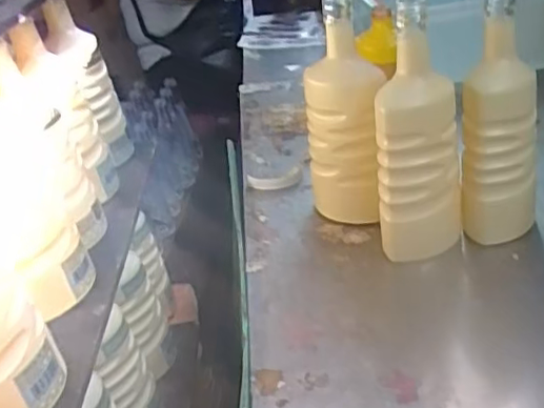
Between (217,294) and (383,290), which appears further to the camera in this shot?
(217,294)

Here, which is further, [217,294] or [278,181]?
[217,294]

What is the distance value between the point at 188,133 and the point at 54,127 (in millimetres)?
780

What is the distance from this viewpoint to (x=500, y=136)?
23.69 inches

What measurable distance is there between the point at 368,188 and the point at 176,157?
800mm

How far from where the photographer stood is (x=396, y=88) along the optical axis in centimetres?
58.3

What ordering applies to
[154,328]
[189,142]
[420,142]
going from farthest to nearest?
1. [189,142]
2. [154,328]
3. [420,142]

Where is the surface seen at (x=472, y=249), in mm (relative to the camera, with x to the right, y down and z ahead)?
(213, 49, 662)

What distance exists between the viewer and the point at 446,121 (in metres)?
0.597

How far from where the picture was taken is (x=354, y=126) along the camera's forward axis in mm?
670

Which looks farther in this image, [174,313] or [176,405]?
[174,313]

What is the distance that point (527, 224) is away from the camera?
66.3cm

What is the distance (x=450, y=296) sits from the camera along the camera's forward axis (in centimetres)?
60.3

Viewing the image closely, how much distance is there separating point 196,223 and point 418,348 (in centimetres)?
98.3

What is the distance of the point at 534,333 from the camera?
0.535m

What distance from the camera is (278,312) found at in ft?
2.016

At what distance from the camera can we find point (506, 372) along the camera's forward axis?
1.659 feet

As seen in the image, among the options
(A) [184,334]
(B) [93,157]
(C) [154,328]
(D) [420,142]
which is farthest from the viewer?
(A) [184,334]

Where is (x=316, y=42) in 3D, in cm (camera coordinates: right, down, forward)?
(8.9, -32.3, 128.1)

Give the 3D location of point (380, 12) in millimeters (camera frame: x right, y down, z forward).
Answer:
(125, -222, 731)

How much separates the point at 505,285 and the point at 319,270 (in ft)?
0.629

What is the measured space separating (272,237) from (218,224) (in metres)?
0.761

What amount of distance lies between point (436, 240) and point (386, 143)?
0.123 metres
